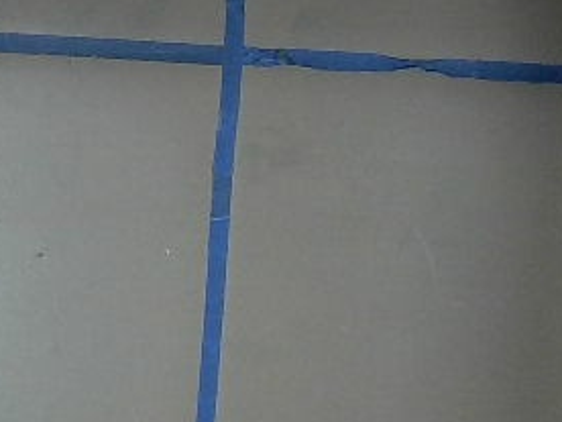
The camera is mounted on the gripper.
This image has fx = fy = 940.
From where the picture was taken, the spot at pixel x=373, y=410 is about 524 mm away.
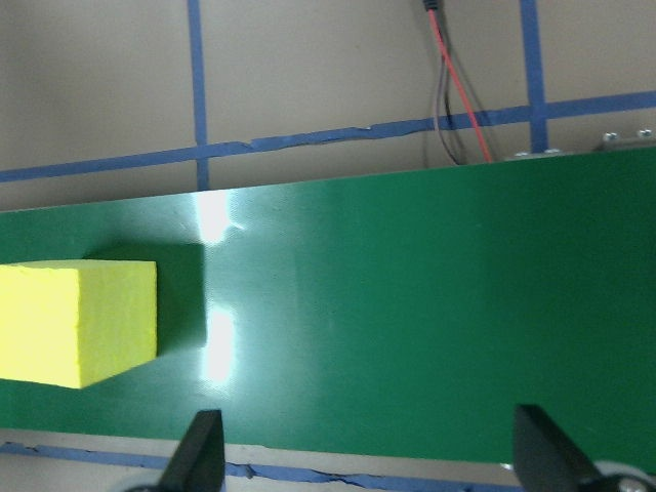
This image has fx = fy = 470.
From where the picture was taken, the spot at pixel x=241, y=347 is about 275 mm away.
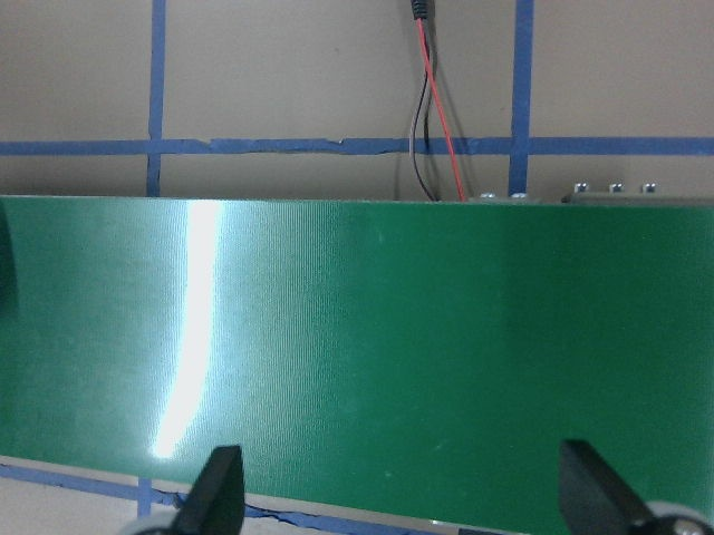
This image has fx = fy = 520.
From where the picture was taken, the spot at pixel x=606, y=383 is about 226 mm away.
